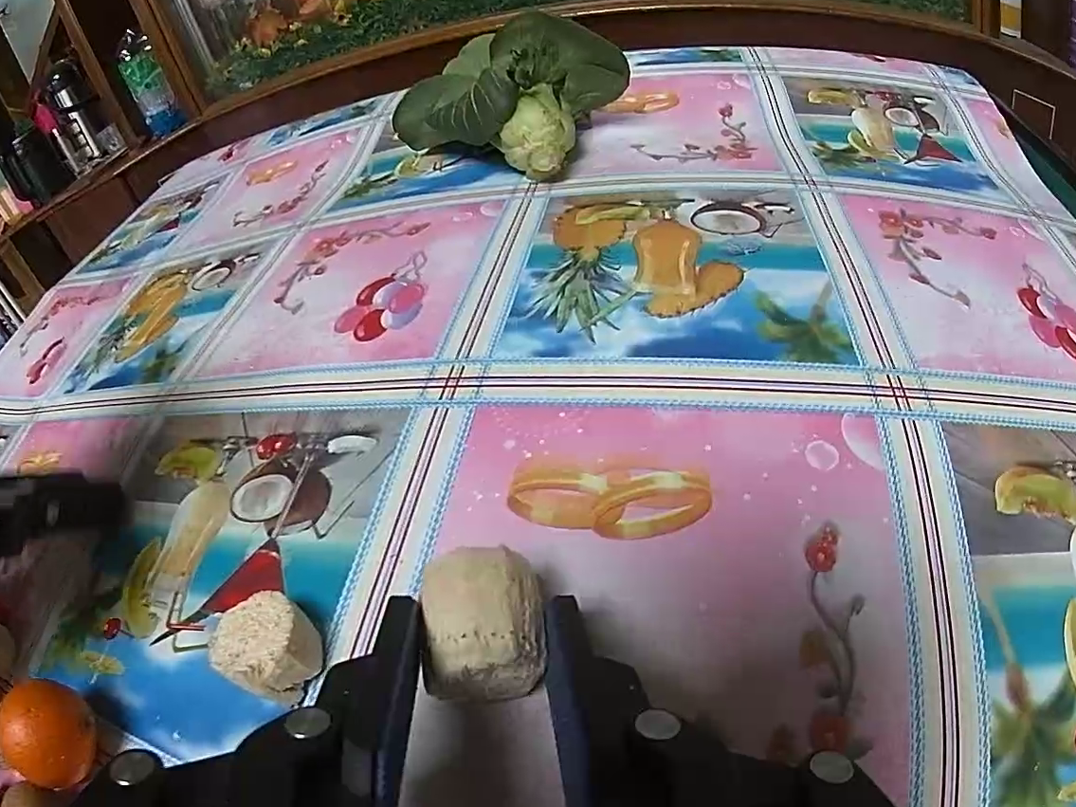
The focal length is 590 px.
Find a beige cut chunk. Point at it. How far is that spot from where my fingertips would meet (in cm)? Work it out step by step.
Where the fingertips would meet: pixel (481, 629), depth ≈ 12.9 cm
Beige cut chunk: pixel (481, 595), depth ≈ 11.4 cm
Ahead = object depth - fingertip depth = 11.4 - 12.9 = -1.5 cm
Right of the fingertips ≈ 0.0 cm
Down from the fingertips ≈ -1.2 cm
Distance = √(ahead² + right² + down²) = √((-1.5)² + 0.0² + (-1.2)²) = 1.9 cm
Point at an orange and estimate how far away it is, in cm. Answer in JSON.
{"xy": [48, 740], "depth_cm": 11.6}
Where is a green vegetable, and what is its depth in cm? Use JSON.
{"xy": [518, 89], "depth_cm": 26.0}
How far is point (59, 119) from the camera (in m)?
1.19
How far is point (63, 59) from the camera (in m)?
1.12
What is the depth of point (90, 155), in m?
1.29
